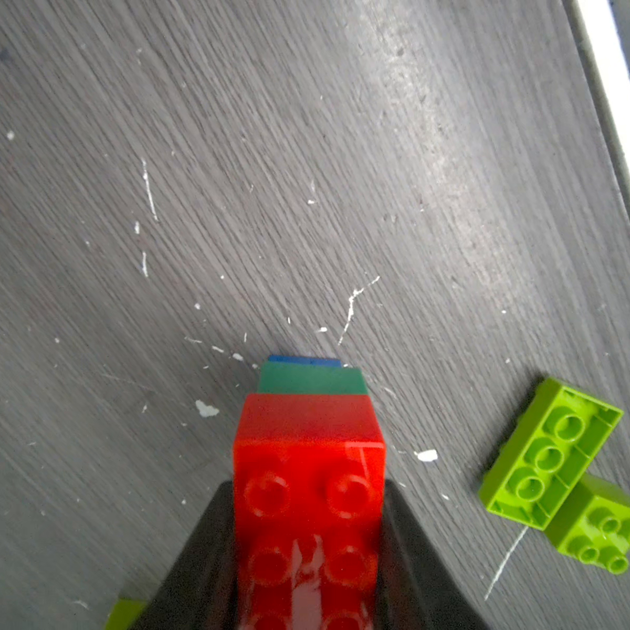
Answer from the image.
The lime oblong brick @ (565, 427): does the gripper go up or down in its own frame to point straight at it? down
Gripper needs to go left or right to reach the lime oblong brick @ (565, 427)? right
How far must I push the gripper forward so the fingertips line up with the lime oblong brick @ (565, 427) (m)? 0.056 meters
